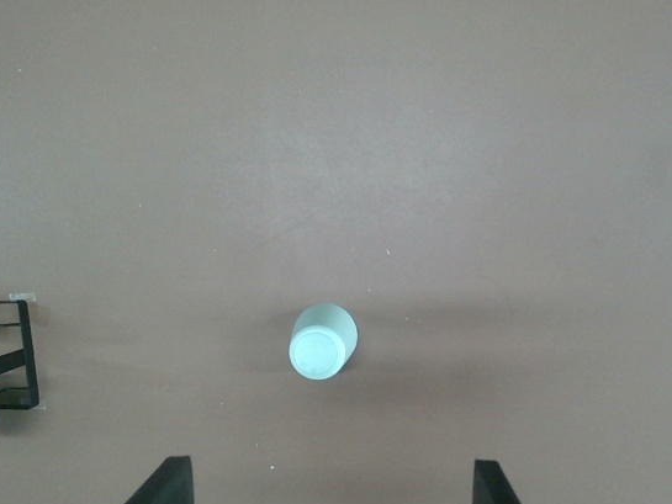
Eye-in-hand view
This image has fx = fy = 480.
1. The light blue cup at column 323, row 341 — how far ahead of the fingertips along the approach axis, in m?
0.305 m
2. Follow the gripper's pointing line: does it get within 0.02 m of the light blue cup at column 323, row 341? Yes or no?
no
